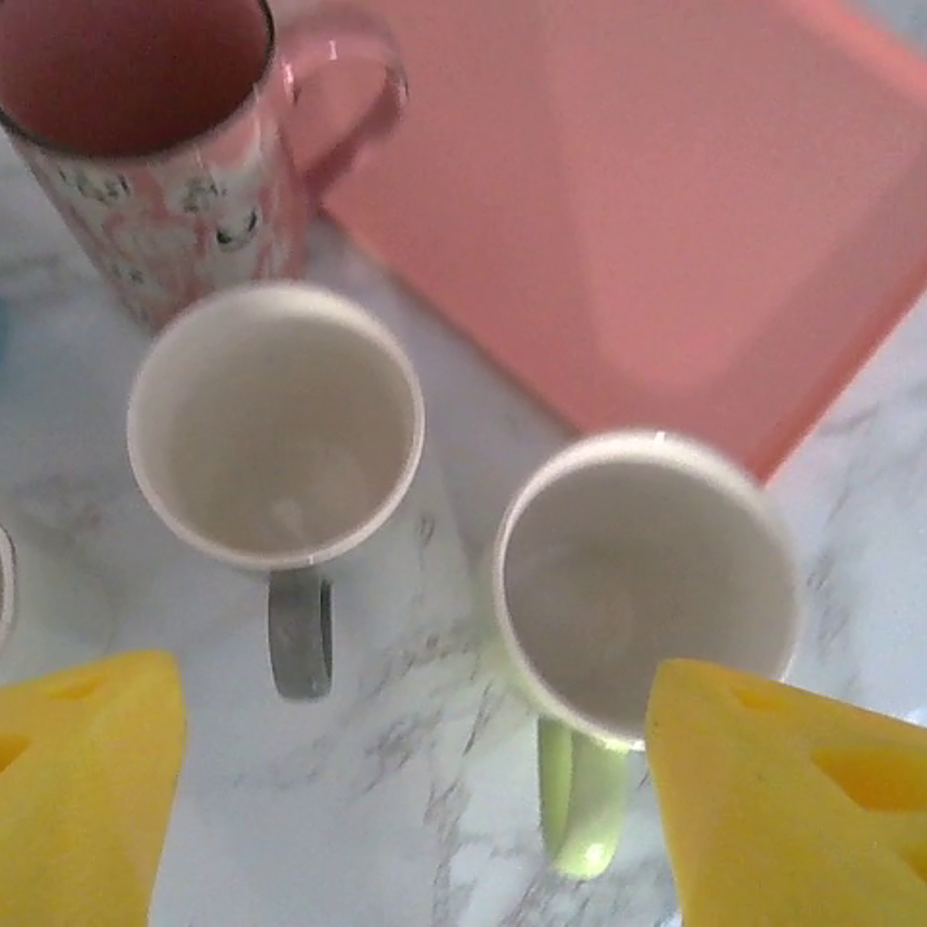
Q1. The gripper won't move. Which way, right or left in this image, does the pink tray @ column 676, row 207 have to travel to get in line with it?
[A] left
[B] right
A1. A

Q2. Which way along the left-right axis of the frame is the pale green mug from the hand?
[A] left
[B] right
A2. B

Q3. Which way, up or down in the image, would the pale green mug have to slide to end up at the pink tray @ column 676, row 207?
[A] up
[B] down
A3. A

